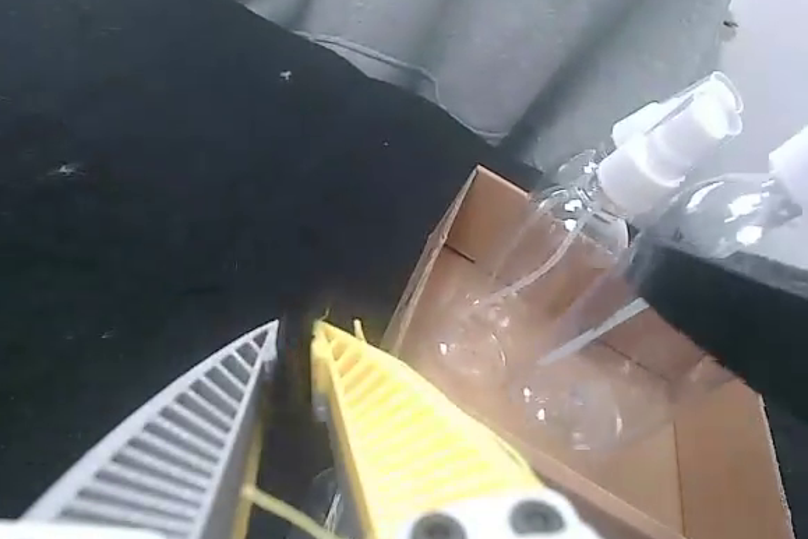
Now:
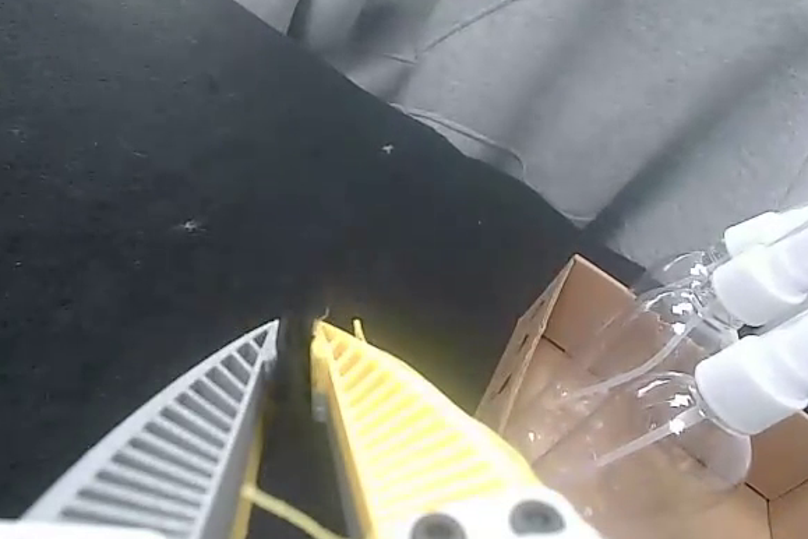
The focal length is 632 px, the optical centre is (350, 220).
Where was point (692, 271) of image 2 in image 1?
[586, 169]
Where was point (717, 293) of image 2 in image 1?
[603, 186]
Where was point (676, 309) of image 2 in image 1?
[568, 206]
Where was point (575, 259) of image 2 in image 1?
[477, 169]
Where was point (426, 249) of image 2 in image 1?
[330, 174]
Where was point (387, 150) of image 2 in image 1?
[285, 76]
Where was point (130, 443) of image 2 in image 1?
on the gripper
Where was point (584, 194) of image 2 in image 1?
[496, 110]
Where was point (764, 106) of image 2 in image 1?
[660, 7]
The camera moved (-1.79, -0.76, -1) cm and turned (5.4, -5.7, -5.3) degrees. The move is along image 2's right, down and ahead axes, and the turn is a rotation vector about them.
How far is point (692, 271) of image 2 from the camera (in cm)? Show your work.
Same point in image 1: (586, 169)
Lens distortion: small
Corrected for the turn = (586, 169) rotated by (-5.4, 5.7, 5.3) degrees = (661, 254)
Disparity in x = 661 - 692 = -31 px
Pixels from centre = 661 - 350 = 311 px
Depth = (focal length * move right - pixels from centre * move ahead) / disparity = (632 * (-1.79) - 311 * (-1)) / (-31) = (-1131.28 - (-311)) / (-31) = -820.28 / (-31) = 26.5 cm
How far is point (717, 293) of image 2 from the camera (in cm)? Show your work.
Same point in image 1: (603, 186)
Lens distortion: small
Corrected for the turn = (603, 186) rotated by (-5.4, 5.7, 5.3) degrees = (679, 273)
Disparity in x = 679 - 717 = -38 px
Pixels from centre = 679 - 350 = 329 px
Depth = (focal length * move right - pixels from centre * move ahead) / disparity = (632 * (-1.79) - 329 * (-1)) / (-38) = (-1131.28 - (-329)) / (-38) = -802.28 / (-38) = 21.1 cm
